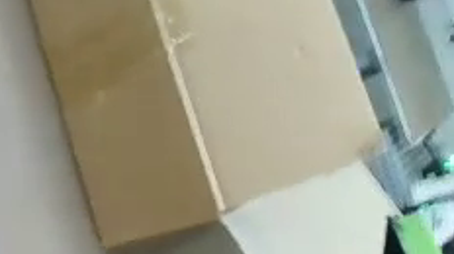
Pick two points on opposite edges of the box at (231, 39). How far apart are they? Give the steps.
Actual size ~ 20.8 cm
Edges: (55, 91), (333, 10)
Apparent size = sqrt((333 - 55)**2 + (91 - 10)**2) = 290 px
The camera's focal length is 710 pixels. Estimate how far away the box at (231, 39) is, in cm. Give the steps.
Depth = focal length * actual size / apparent size = 710 * 20.8 / 290 = 50.9 cm
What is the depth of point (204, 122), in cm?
45.6
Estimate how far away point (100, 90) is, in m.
0.488
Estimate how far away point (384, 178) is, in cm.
186.1
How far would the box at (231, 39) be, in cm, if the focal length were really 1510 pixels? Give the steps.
Depth = focal length * actual size / apparent size = 1510 * 20.8 / 290 = 108.3 cm
